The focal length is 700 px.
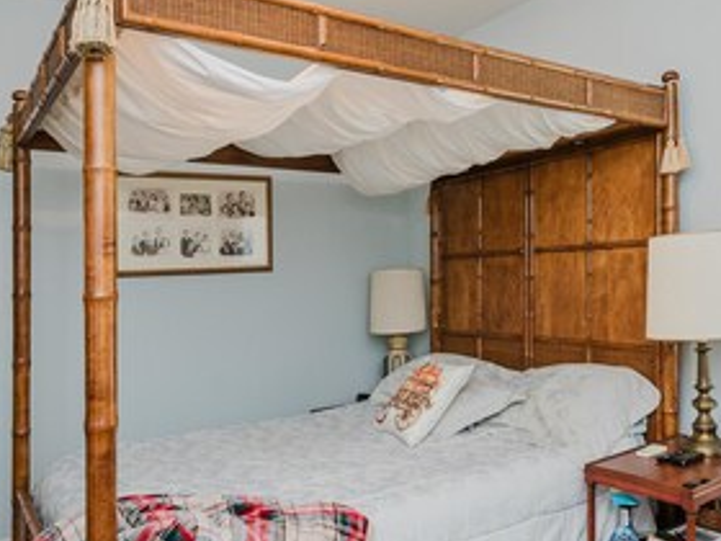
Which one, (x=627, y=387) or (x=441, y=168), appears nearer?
(x=627, y=387)

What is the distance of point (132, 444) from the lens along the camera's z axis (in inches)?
124

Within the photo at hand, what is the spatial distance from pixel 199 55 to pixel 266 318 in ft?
7.99

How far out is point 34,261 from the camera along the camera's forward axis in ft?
12.2

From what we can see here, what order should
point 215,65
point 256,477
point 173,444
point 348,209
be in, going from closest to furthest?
point 215,65 < point 256,477 < point 173,444 < point 348,209

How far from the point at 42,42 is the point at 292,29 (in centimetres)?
248

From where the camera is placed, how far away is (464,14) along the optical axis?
13.2 feet

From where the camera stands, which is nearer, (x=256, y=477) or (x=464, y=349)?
(x=256, y=477)

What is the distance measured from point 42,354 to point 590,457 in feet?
8.95

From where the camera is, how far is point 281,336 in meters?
4.29

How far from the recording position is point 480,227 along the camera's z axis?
12.8ft

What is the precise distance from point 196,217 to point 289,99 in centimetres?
201

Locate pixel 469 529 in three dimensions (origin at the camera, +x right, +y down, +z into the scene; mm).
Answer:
(372, 866, 2234)

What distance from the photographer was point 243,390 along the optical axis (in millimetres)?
4158

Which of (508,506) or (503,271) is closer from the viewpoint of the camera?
(508,506)

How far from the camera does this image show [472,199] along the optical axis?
396 centimetres

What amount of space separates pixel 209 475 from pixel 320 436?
66 cm

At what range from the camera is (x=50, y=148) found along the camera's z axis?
3.29m

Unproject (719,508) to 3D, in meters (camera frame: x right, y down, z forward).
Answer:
(1.44, 0.95, 2.56)

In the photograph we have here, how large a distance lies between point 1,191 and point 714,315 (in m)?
3.35

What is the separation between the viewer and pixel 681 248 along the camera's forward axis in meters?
2.45

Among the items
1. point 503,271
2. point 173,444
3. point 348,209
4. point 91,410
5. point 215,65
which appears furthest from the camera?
point 348,209

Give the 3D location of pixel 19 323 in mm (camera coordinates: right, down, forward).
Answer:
(-1368, 232, 3053)
